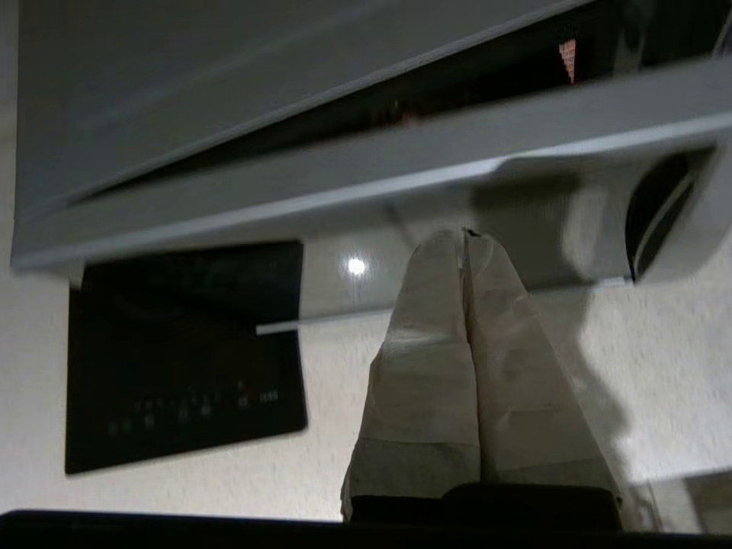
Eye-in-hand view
Of the spot at (141, 341) and the spot at (217, 502), which one is farther from the camera?
=> spot at (141, 341)
Can you tell how far the spot at (226, 465) is from the camera, in centimeters? Digits only.
=> 53.1
How far from the camera would you say the spot at (597, 101) is, in centimeters? Digits only.
=> 18.5
Tell me how far it is between the spot at (437, 70) and the spot at (217, 502). In centimeters, please. Digits only.
=> 49.1
I need to know which of the spot at (437, 70) and the spot at (197, 428) is farther from the camera.
=> spot at (197, 428)
How far is the spot at (226, 465) located from the spot at (597, 101), in centimeters? Digits only.
=> 49.7
